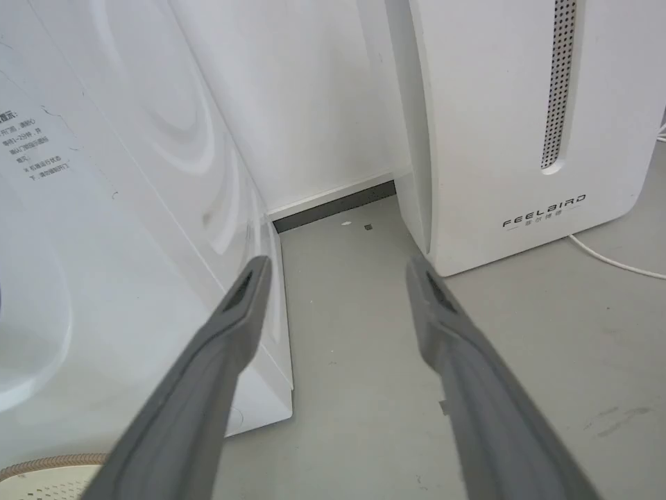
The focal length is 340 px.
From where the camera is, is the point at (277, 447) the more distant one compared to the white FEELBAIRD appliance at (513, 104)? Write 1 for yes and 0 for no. 1
